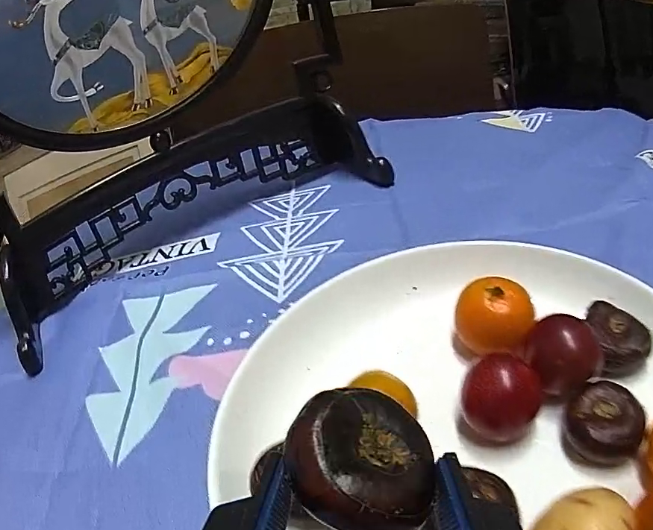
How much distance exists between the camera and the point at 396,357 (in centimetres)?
24.3

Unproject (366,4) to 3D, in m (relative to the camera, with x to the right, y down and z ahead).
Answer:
(0.085, -0.677, 1.039)

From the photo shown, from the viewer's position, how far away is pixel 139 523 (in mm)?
193

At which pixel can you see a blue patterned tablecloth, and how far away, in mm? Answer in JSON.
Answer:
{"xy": [32, 475], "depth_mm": 231}

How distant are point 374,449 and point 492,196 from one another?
1.122 feet

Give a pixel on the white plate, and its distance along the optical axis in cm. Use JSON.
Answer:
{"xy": [368, 326], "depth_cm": 25.9}

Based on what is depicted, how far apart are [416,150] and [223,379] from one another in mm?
362

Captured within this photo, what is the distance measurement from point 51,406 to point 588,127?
0.652 metres

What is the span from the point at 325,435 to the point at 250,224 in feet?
1.160

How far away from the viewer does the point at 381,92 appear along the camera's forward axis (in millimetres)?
1094

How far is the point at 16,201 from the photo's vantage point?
3.771 feet

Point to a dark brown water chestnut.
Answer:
[360,464]

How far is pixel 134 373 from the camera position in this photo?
0.289 meters

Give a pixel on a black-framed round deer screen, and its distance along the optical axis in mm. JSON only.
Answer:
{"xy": [107, 5], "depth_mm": 318}

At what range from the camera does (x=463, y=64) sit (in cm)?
104.6

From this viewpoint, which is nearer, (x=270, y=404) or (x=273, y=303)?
(x=270, y=404)

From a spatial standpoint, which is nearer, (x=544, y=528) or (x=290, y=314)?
(x=544, y=528)

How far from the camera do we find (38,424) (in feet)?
0.885

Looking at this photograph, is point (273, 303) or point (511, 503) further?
point (273, 303)

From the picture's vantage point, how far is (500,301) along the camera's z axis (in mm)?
214

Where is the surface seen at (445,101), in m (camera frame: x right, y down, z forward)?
(0.290, -0.429, 1.096)
